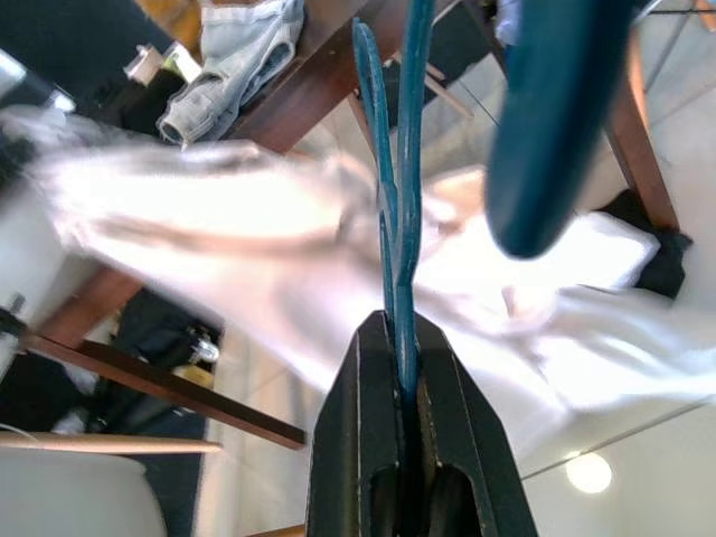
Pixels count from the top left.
- Is it the case that the spot at pixel (647, 179) lies farther from the camera than the spot at pixel (410, 375)? (Y/N)
= Y.
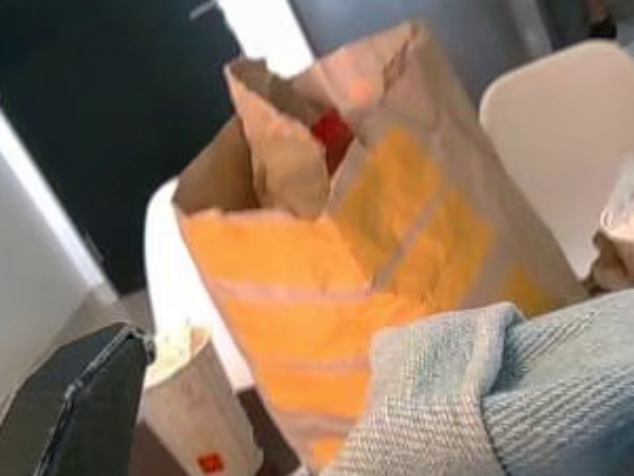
- Is it the case that the spot at pixel (428, 447) lies farther from the camera than the spot at pixel (373, 140)? (Y/N)
= N.
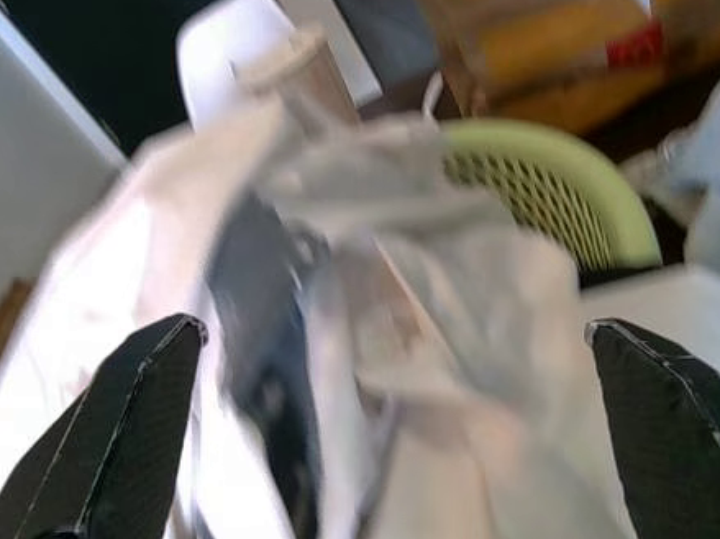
- Is it the case that the spot at pixel (468, 374) lies farther from the camera than the spot at pixel (712, 464)? (Y/N)
= Y.
